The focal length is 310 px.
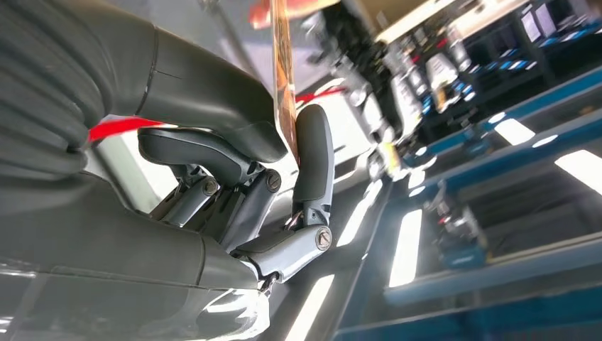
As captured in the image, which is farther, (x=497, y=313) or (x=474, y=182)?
(x=474, y=182)

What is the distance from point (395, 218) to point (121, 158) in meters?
2.968

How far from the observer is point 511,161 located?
3.343 m

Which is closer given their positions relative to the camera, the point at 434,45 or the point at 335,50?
the point at 335,50

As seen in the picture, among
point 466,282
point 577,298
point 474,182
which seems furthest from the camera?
point 474,182

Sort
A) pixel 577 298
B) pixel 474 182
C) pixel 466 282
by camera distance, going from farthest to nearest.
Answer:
pixel 474 182, pixel 466 282, pixel 577 298

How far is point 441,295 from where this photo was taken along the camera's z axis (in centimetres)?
219.2

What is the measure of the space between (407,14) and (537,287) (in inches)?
80.18

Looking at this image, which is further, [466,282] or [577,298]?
[466,282]

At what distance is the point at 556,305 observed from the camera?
68.11 inches

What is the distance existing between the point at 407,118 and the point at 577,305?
4.576 ft

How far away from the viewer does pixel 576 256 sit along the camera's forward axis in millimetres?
1796

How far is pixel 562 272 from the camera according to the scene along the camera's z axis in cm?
183.2

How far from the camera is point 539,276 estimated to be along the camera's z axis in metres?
1.897

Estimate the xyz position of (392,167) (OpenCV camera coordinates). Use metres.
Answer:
(0.612, -0.048, 2.033)

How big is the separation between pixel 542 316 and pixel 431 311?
2.117 ft

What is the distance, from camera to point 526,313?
1811mm

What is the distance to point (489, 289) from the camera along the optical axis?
2029 mm

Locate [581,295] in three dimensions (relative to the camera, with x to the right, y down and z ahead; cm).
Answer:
(154.6, 66.4, 167.0)

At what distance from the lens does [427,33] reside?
3840 mm

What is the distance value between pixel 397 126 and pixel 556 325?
4.701 feet

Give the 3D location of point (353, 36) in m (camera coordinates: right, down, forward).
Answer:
(0.340, -0.870, 1.922)

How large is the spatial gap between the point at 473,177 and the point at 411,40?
6.250ft
